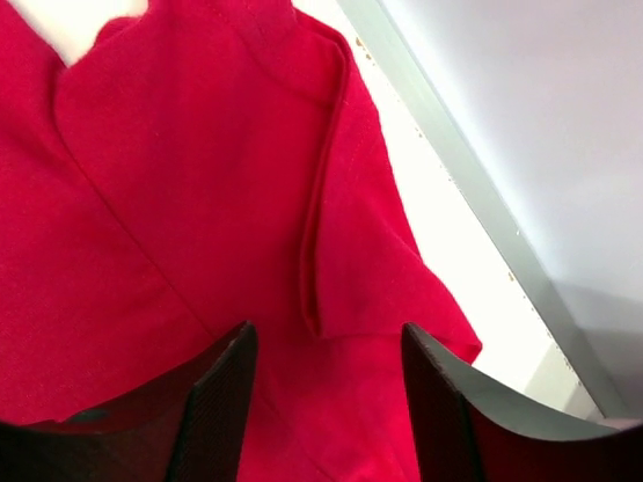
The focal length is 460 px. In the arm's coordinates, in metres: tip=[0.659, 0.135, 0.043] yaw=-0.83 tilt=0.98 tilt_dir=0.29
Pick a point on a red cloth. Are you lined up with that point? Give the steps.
Red cloth: pixel (178, 185)
Going straight down, the gripper lands at: (305, 327)
Offset right in the image ~ -0.044 m
Offset up in the image ~ 0.045 m
Image right, in the arm's axes = (cos(yaw), sin(yaw)) = (cos(-0.83), sin(-0.83)) = (0.675, -0.738)
Image up, in the arm's axes = (-sin(yaw), cos(yaw)) = (0.738, 0.675)
Move = offset right * image right + offset up * image up = -0.044 * (0.675, -0.738) + 0.045 * (0.738, 0.675) = (0.004, 0.063) m
Goal = tip + move = (0.659, 0.135) + (0.004, 0.063) = (0.663, 0.198) m
Distance to move = sqrt(0.004**2 + 0.063**2) = 0.063 m
Lined up (within 0.02 m)? 0.063 >= 0.02, so no
